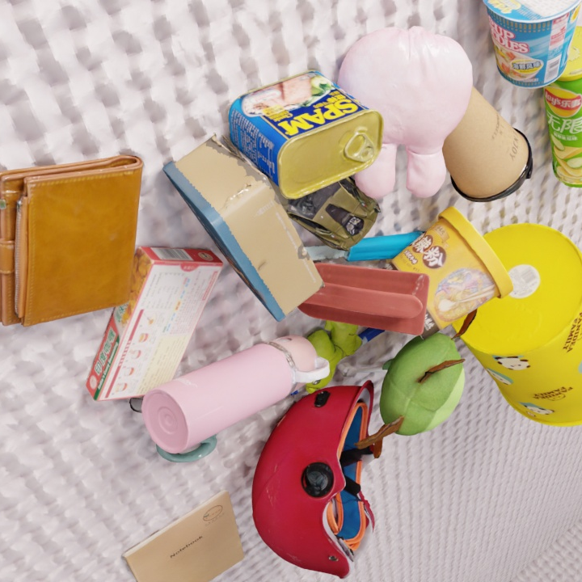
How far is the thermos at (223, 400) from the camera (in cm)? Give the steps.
Edge pixels: (148, 431), (314, 348)
Actual span across the view ≈ 18.8 cm
Apparent span = √((314 - 148)² + (431 - 348)²) = 186 px
Focal length ≈ 740 px
Depth = focal length × actual span / apparent span = 740 × 18.8 / 186 = 74.8 cm
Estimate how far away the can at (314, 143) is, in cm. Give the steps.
Edge pixels: (253, 164), (377, 111)
Actual span across the view ≈ 11.0 cm
Apparent span = √((377 - 253)² + (164 - 111)²) = 135 px
Depth = focal length × actual span / apparent span = 740 × 11.0 / 135 = 60.3 cm
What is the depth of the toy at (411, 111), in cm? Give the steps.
Edge pixels: (419, 26), (419, 197)
Actual span across the view ≈ 15.5 cm
Apparent span = 197 - 26 = 171 px
Depth = focal length × actual span / apparent span = 740 × 15.5 / 171 = 67.1 cm
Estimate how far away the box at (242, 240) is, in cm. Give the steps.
Edge pixels: (195, 148), (305, 301)
Actual span across the view ≈ 16.0 cm
Apparent span = √((305 - 195)² + (301 - 148)²) = 188 px
Depth = focal length × actual span / apparent span = 740 × 16.0 / 188 = 63.0 cm
